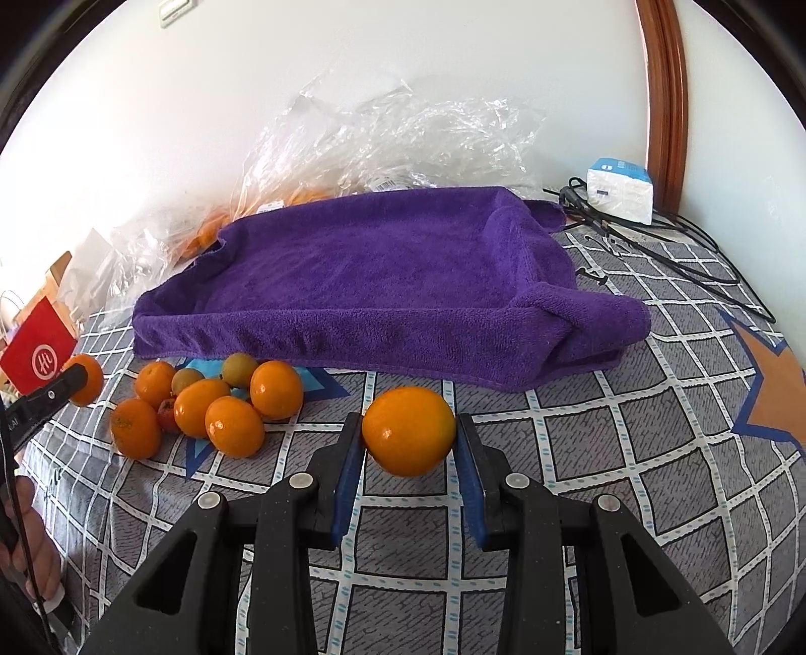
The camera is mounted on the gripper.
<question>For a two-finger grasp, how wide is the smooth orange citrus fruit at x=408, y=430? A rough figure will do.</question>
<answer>32 millimeters</answer>
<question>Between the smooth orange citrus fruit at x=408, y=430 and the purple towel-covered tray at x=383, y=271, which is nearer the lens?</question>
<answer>The smooth orange citrus fruit</answer>
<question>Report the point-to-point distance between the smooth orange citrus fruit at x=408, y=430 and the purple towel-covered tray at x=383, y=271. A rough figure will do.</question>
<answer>169 millimeters</answer>
